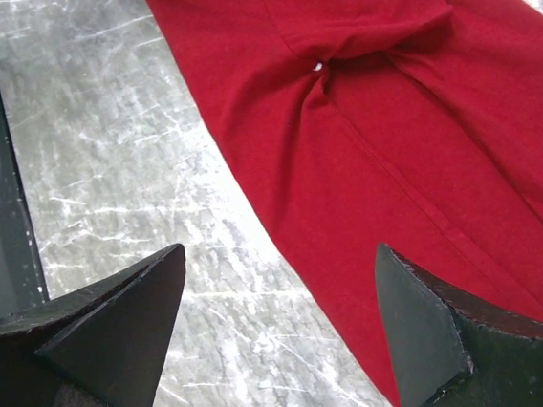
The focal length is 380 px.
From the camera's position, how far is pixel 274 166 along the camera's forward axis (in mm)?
317

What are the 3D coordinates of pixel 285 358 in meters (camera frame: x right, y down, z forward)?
(0.011, 0.125, 0.300)

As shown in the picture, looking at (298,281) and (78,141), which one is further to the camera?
(78,141)

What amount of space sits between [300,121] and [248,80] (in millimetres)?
56

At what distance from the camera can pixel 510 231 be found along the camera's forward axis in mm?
254

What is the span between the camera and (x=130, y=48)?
40.3cm

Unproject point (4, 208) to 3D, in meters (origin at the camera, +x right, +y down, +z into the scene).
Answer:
(-0.296, 0.006, 0.429)

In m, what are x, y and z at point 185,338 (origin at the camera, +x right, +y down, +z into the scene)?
(-0.075, 0.119, 0.334)

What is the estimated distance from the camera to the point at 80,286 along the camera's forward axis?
0.382 metres

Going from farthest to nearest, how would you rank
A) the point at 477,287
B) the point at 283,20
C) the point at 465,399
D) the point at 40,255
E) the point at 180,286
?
the point at 40,255 > the point at 283,20 > the point at 477,287 > the point at 180,286 > the point at 465,399

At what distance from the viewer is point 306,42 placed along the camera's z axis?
286 millimetres

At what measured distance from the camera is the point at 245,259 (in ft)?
1.063

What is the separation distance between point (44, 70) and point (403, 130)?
40.6 cm

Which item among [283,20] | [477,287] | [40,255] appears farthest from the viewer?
[40,255]

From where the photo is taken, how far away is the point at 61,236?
39.9 centimetres

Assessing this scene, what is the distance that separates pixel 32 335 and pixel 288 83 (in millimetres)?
285

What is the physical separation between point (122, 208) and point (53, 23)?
0.824 feet

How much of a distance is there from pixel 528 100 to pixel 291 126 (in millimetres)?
177

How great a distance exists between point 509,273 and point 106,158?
375 mm

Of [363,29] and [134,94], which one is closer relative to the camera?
[363,29]

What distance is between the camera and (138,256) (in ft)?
1.191

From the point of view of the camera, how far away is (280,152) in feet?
1.038
